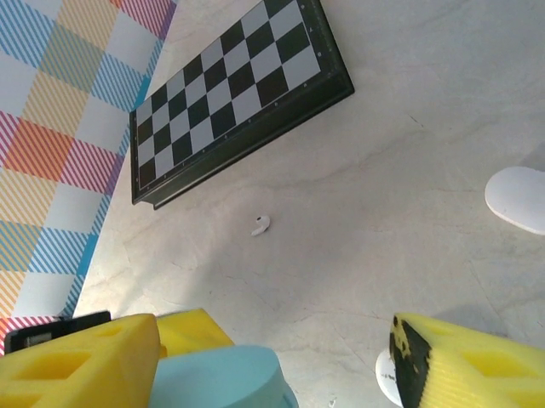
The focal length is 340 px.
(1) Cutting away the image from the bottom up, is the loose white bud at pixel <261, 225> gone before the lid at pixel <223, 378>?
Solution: no
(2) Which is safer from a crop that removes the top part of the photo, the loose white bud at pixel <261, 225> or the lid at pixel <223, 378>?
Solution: the lid
